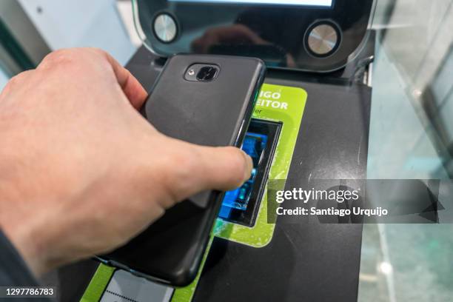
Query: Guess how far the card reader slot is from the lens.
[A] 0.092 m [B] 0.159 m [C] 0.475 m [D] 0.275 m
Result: D
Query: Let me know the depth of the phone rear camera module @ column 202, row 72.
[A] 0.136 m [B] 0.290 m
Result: B
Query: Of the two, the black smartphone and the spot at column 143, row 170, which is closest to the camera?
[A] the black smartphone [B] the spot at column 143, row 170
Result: B
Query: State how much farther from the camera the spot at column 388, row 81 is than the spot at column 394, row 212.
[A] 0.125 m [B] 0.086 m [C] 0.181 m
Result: B
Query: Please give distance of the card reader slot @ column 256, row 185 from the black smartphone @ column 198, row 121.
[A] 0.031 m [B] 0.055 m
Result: B
